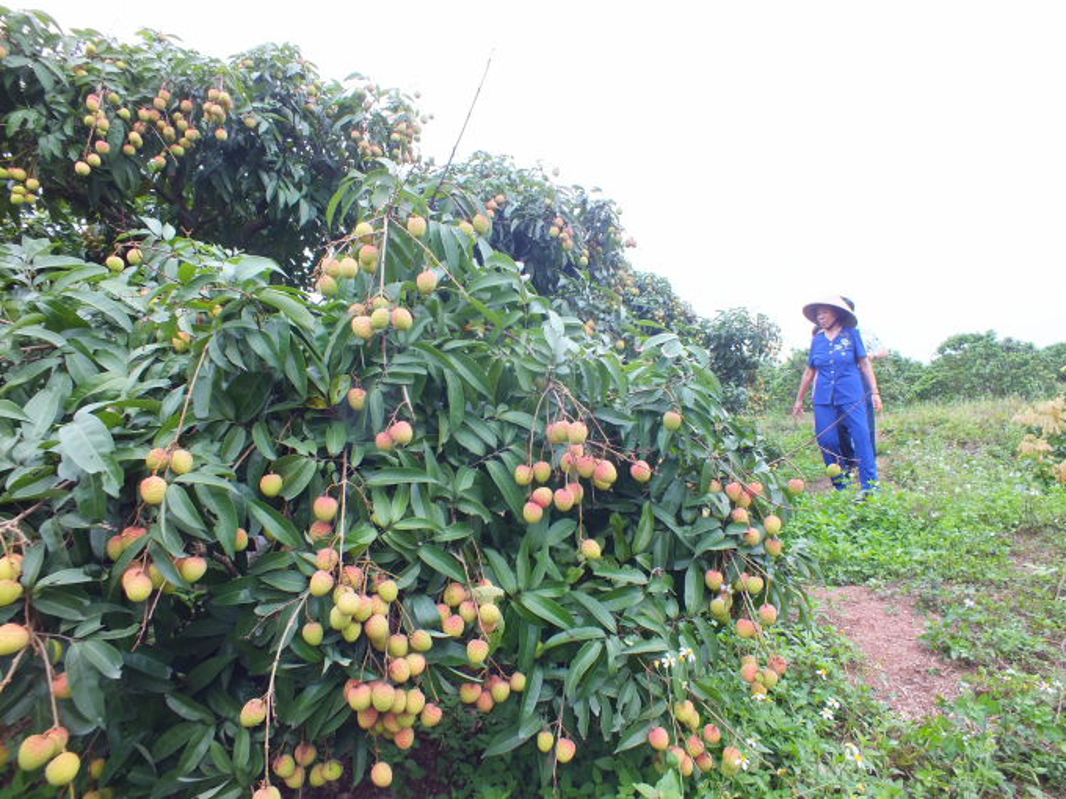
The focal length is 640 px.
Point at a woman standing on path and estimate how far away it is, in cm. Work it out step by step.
Location: (839, 387)
Endpoints: (826, 298), (864, 492)
Span in the image = √((864 - 826)² + (492 - 298)²) = 198 px
Physical span ≈ 155.3 cm
Depth = focal length · physical span / span in the image = 640 · 155.3 / 198 = 502.0 cm
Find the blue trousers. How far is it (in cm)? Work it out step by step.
Location: (856, 439)
Endpoints: (830, 406), (869, 489)
Span in the image = √((869 - 830)² + (489 - 406)²) = 92 px
Physical span ≈ 70.7 cm
Depth = focal length · physical span / span in the image = 640 · 70.7 / 92 = 491.8 cm
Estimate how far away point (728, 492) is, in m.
2.19
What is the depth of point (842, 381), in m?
4.97
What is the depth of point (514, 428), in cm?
209.8
